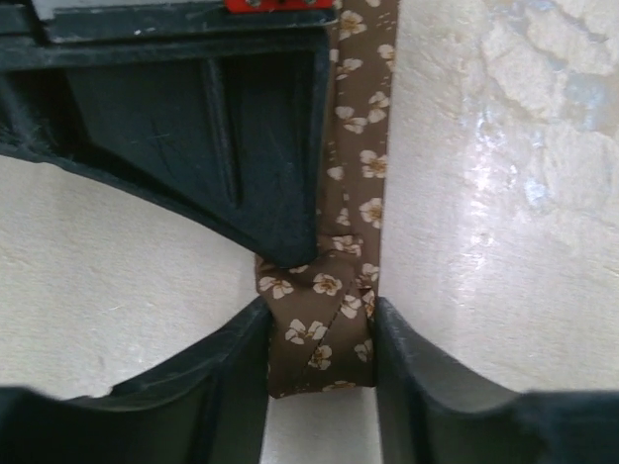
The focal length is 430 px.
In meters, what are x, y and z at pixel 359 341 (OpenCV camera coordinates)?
(0.016, 0.036, 0.138)

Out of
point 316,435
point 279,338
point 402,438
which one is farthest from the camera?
point 316,435

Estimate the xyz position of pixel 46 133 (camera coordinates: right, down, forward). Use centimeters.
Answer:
(-5.5, -2.1, 9.4)

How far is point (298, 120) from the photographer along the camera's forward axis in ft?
0.35

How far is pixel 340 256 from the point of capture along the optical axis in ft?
0.49

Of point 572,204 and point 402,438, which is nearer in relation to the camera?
point 402,438

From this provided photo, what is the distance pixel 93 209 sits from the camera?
0.17 m

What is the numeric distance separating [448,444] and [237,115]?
0.09 metres

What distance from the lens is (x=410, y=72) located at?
167 mm

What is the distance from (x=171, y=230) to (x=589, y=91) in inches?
6.90

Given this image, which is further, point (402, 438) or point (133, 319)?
point (133, 319)

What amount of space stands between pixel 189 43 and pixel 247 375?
71 millimetres

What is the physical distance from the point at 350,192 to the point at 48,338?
0.403 ft

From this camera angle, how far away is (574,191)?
0.532ft

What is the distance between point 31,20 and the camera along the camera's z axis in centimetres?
7.5

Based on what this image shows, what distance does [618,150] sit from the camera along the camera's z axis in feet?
0.53

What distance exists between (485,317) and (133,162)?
132 millimetres

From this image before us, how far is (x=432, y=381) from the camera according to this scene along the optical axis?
74 millimetres

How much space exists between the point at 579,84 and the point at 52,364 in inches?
9.09

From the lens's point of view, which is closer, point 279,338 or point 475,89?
point 279,338

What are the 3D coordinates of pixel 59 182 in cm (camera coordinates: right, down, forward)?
(-9.3, -1.9, 16.7)

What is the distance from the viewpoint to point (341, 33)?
0.16 metres

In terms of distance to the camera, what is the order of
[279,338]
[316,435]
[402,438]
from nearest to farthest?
[402,438] < [279,338] < [316,435]
